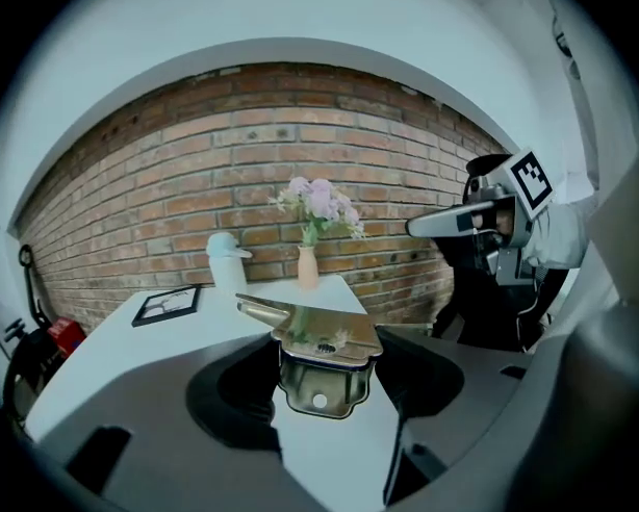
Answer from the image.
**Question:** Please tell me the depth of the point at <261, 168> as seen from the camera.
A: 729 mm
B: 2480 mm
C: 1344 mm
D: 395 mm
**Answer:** D

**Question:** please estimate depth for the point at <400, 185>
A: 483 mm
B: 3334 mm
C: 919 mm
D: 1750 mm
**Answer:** A

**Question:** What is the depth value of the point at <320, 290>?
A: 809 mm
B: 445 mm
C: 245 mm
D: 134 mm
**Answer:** B

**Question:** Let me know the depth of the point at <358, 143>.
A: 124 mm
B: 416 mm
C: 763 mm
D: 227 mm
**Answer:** B

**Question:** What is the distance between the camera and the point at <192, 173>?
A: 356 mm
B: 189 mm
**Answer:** A

